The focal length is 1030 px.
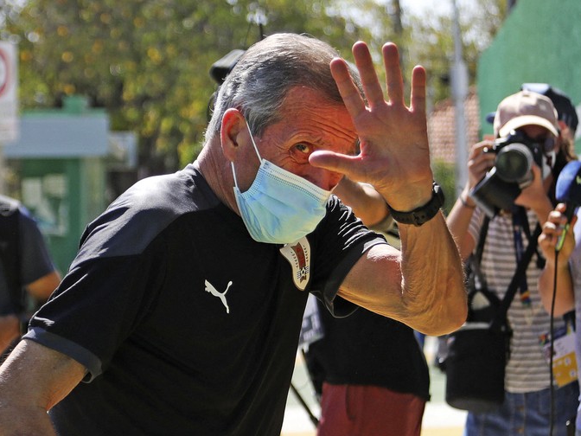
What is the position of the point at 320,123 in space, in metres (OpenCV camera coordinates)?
(0.07, -0.24, 2.57)

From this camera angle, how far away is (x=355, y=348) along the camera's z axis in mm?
4110

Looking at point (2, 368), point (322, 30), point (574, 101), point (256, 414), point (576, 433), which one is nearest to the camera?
point (2, 368)

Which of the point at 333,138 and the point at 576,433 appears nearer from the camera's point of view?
the point at 333,138

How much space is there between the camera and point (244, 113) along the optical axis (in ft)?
8.62

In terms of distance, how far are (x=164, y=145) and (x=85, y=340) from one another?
21.5 m

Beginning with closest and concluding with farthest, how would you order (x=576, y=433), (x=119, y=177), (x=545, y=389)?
(x=576, y=433)
(x=545, y=389)
(x=119, y=177)

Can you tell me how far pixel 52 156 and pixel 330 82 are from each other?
14462 mm

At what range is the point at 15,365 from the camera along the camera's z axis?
2227 mm

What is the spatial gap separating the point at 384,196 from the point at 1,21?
67.6ft

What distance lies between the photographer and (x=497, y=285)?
14.9 ft

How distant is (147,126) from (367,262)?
19.6 meters

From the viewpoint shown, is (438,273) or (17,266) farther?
(17,266)

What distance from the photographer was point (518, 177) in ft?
13.7

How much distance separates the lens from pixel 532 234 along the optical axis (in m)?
4.51

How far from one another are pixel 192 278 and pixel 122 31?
1775 centimetres

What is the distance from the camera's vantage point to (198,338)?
8.19 ft

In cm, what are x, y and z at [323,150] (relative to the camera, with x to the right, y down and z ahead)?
(8, -16, 242)

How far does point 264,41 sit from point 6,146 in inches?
558

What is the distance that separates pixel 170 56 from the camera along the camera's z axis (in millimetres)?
18587

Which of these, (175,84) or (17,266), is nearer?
(17,266)

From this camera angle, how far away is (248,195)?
262cm

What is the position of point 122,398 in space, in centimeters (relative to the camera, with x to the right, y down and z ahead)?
(-40, 43, 248)
